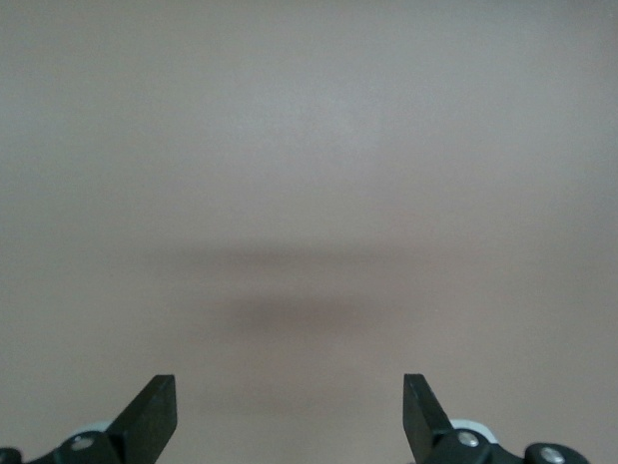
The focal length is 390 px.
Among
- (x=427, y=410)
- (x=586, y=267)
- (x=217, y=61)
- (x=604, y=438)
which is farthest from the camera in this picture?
(x=604, y=438)

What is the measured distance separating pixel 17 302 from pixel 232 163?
36.5 centimetres

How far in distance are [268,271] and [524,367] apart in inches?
16.32

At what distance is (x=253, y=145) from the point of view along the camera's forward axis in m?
0.526

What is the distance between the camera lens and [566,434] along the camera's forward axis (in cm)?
59.3

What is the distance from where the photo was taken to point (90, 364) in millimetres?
563

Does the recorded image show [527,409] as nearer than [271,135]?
No

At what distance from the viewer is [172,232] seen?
540 mm

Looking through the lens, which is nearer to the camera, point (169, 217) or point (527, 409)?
point (169, 217)

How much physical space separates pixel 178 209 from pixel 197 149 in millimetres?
86

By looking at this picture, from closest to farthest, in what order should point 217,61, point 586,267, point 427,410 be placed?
point 427,410
point 217,61
point 586,267

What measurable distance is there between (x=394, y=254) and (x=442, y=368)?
19.1cm

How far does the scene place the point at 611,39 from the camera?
51.6 centimetres

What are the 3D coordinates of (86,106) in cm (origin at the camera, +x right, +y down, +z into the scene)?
(-29.5, -16.7, 51.5)

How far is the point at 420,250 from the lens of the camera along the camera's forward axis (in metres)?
0.550

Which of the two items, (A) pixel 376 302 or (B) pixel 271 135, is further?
(A) pixel 376 302

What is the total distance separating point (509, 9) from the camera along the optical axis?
50.9cm

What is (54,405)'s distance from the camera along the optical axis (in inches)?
22.43

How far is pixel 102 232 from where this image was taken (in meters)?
0.538

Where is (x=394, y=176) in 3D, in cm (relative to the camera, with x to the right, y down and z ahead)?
(11.9, -7.7, 53.5)

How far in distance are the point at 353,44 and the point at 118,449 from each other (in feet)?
1.704

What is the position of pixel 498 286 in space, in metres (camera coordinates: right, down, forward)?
(0.278, 0.080, 0.559)

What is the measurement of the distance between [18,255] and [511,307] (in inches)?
27.92
